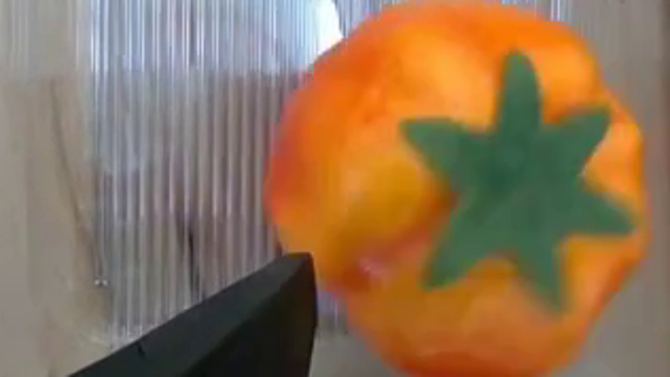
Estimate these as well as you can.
Input: Which has the larger distance to the camera, the spot at pixel (157, 369) or the spot at pixel (357, 9)?
a: the spot at pixel (157, 369) b: the spot at pixel (357, 9)
Output: b
Input: Which object, the spot at pixel (579, 238) or the spot at pixel (66, 70), has more distance to the camera?
a: the spot at pixel (579, 238) b: the spot at pixel (66, 70)
Output: b
Input: Estimate depth: the spot at pixel (635, 208).
a: 62 mm b: 119 mm
Output: b
Input: How far back from the lens is the spot at pixel (37, 361)?
a: 1172 mm b: 620 mm c: 328 mm d: 173 mm
Output: d
Input: what depth is the spot at pixel (41, 365) at
a: 173 mm b: 99 mm
Output: a
